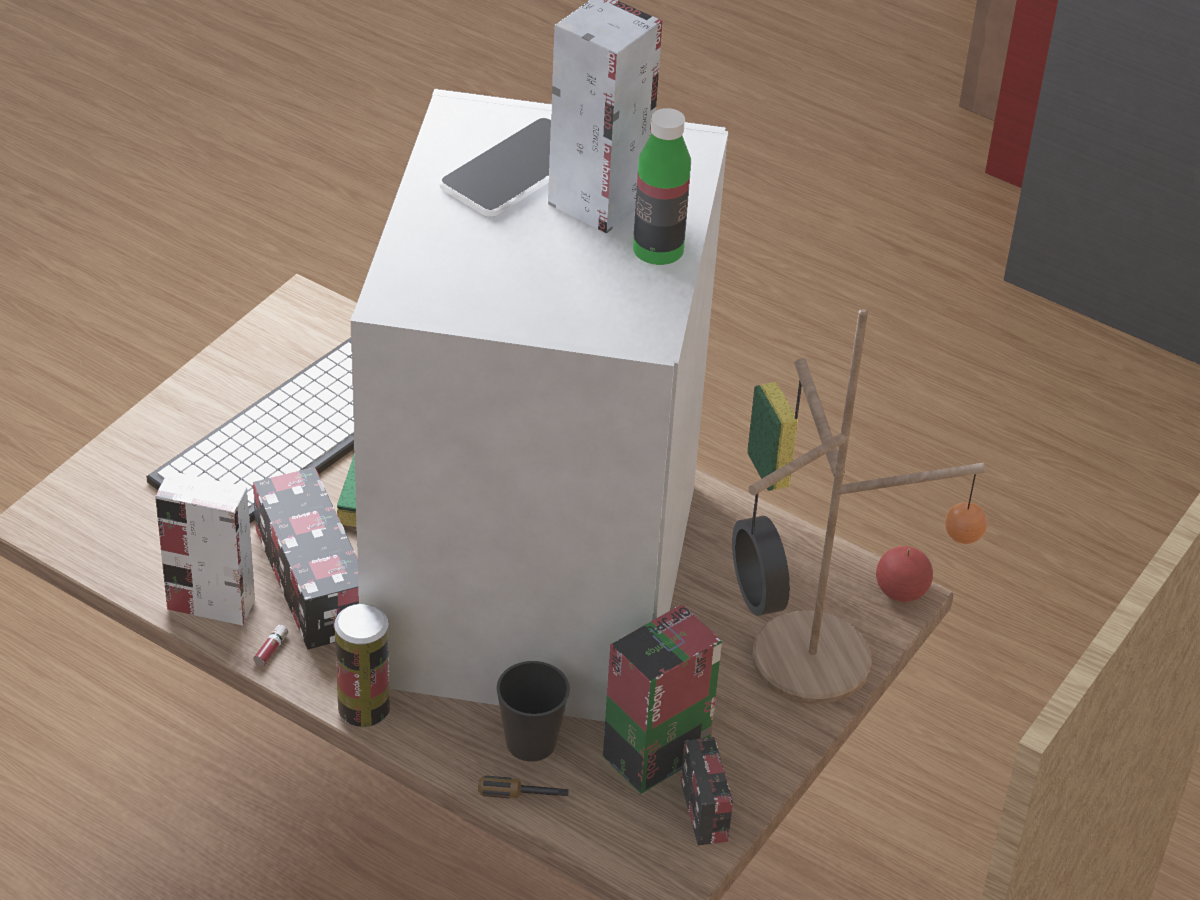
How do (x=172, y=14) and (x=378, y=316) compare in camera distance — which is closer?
(x=378, y=316)

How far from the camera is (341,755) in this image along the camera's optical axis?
3.409 metres

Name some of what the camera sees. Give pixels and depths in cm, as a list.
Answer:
- ball [966, 523]: 249.8 cm
- screwdriver [512, 788]: 253.3 cm

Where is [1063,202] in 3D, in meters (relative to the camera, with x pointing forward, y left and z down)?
(4.032, -0.730, -0.390)

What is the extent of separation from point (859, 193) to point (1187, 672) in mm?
2019

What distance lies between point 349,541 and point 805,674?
19.58 inches

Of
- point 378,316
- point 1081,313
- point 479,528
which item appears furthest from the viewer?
point 1081,313

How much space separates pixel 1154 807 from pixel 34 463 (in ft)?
6.087

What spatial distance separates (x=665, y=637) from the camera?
2.483m

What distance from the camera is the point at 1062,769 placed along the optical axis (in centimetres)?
209.9

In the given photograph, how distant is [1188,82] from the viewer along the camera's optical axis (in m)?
3.774

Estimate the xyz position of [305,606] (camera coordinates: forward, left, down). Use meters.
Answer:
(2.632, 0.303, 0.161)

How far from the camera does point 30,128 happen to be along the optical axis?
438.5cm

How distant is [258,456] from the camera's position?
9.401 feet

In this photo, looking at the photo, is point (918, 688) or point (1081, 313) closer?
point (918, 688)

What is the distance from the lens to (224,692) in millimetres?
3481

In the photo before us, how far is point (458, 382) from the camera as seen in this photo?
2338 mm

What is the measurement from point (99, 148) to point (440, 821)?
1562mm
